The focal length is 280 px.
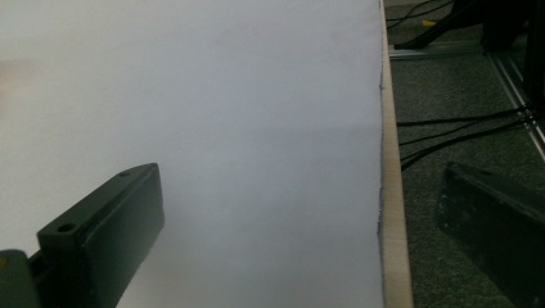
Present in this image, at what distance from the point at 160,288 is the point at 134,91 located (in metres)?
0.15

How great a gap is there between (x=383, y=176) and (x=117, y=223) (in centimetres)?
12.0

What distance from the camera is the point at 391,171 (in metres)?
0.14

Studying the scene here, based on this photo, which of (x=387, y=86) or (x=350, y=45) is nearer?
(x=387, y=86)

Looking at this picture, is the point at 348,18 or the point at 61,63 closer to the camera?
the point at 348,18

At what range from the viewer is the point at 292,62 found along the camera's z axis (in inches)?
8.10

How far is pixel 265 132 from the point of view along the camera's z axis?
0.17 metres

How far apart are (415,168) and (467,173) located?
1026 millimetres

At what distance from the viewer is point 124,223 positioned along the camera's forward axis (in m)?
0.07

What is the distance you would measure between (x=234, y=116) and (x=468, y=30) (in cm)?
165.7

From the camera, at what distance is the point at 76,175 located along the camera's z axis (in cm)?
17.5

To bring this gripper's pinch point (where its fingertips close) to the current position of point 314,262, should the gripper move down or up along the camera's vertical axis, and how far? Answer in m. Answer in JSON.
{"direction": "down", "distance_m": 0.041}

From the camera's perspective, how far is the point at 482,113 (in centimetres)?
106.8

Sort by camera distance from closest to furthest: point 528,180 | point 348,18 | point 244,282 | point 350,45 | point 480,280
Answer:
point 244,282
point 350,45
point 348,18
point 480,280
point 528,180

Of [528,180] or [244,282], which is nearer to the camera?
[244,282]

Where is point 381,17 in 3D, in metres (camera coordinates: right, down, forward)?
(0.087, -0.109, 0.222)

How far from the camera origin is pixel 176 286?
0.408ft

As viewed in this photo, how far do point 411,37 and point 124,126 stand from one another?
157.6cm

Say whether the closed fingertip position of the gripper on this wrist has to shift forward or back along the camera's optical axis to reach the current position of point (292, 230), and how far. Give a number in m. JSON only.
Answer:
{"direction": "forward", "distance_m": 0.018}

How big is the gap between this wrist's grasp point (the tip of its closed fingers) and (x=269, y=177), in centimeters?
3.9

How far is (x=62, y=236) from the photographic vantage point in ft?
0.18

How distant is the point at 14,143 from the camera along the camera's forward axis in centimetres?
20.5

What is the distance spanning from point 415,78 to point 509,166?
51.2cm

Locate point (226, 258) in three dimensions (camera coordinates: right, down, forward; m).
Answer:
(-0.021, 0.048, 0.128)

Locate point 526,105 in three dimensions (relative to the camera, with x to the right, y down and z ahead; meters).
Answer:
(0.956, -0.180, 1.043)

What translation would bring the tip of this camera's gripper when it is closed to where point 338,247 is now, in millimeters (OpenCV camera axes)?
(21, 35, 10)

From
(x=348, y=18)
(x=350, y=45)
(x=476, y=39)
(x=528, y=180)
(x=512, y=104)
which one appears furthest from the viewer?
(x=476, y=39)
